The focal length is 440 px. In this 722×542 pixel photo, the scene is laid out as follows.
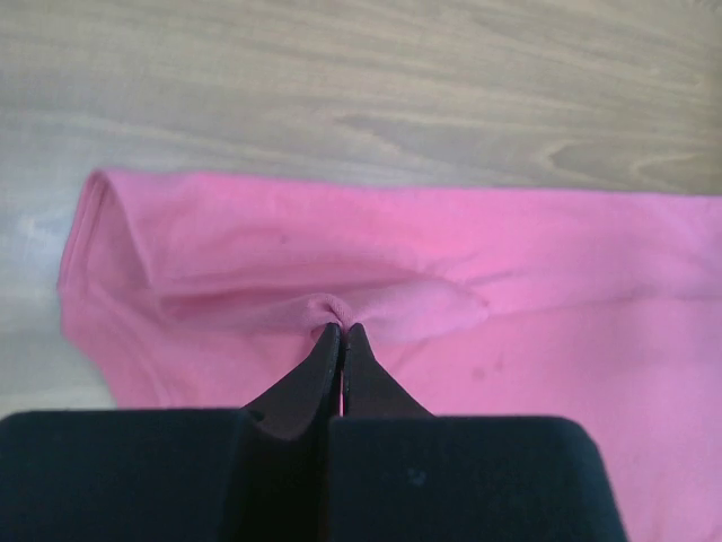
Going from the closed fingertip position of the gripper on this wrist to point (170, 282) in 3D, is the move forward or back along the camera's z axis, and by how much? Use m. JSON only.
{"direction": "forward", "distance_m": 0.107}

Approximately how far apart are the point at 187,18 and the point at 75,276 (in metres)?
0.162

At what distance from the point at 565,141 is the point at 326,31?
219 mm

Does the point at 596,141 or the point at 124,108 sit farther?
the point at 596,141

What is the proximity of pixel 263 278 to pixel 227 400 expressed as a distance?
79 mm

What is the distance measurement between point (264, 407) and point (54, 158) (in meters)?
0.233

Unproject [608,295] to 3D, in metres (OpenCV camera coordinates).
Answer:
(0.221, 0.017, 0.397)

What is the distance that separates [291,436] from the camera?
0.141ft

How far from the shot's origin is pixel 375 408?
78mm

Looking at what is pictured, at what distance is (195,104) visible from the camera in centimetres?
26.1

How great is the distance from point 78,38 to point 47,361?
176mm

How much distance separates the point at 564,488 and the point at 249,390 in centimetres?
27.2

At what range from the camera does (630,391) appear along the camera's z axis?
41.5 cm

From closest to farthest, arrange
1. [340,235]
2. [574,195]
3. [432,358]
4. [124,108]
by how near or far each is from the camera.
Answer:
[124,108], [340,235], [432,358], [574,195]

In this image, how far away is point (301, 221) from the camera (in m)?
0.288

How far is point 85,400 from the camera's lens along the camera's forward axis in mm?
245

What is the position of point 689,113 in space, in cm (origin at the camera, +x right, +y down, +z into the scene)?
(32.5, -16.2, 43.5)

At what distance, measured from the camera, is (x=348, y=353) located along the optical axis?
0.112 meters

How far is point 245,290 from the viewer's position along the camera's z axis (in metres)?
0.275

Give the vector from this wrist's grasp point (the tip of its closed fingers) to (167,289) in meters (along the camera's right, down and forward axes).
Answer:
(-0.107, -0.011, 0.105)

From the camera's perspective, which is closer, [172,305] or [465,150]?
[172,305]

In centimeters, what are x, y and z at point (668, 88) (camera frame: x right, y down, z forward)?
(29.4, -18.1, 42.2)

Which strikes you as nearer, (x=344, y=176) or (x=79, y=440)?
(x=79, y=440)

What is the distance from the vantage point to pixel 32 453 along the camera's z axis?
0.103 feet

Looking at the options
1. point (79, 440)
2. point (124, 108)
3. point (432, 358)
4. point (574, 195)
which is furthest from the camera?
point (574, 195)

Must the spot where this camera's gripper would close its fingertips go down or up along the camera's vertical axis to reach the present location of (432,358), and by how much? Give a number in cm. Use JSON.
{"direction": "down", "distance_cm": 4.3}

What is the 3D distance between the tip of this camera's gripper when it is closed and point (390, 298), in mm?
163
